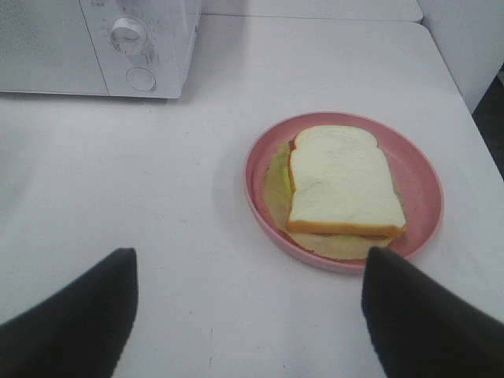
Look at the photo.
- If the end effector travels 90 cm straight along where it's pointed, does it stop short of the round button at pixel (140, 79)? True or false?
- False.
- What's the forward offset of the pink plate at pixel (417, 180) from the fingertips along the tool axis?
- 310 mm.
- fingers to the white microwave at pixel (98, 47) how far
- 424 mm.
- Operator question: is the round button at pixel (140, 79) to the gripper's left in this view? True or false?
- True.
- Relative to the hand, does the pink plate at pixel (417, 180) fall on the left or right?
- Right.
